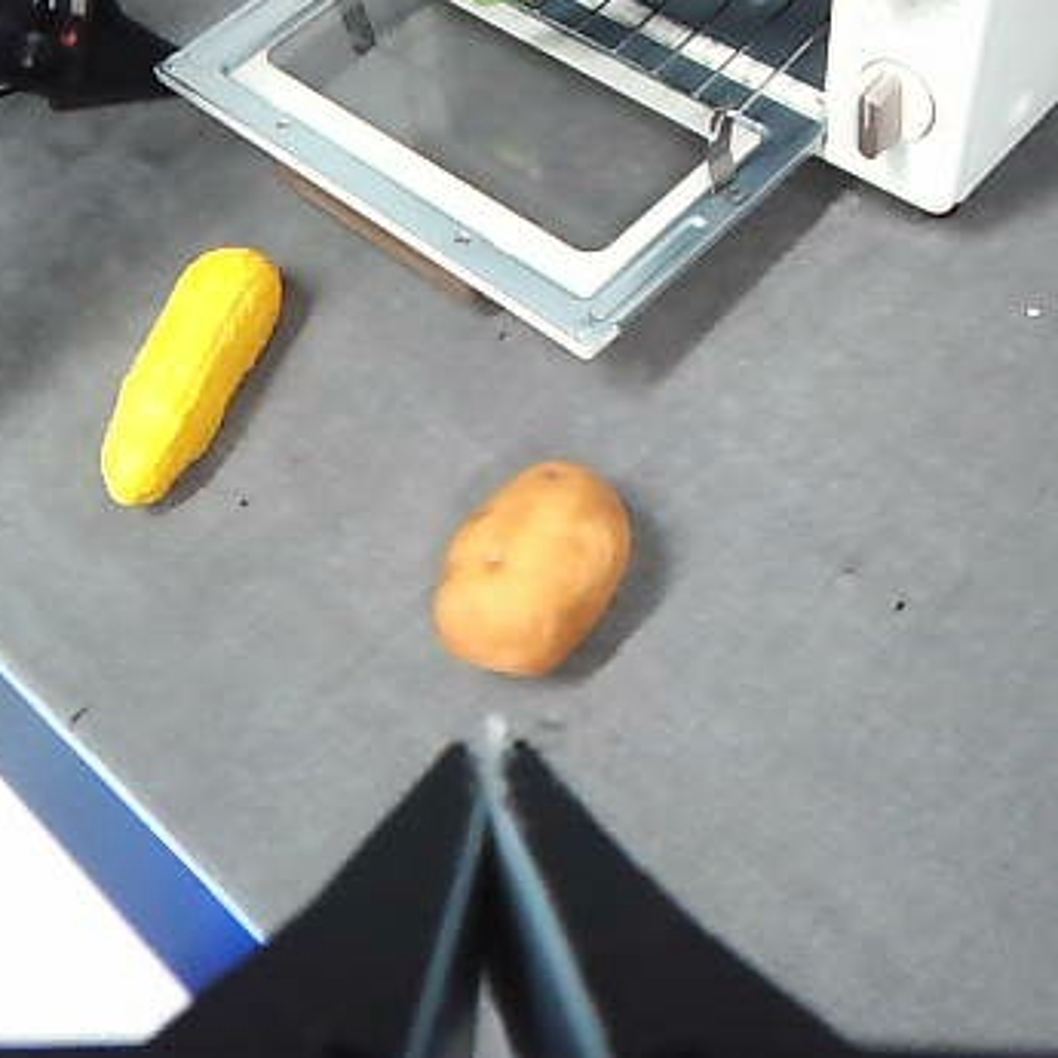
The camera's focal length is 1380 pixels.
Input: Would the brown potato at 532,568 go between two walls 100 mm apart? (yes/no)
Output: yes
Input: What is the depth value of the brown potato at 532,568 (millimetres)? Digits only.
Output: 503
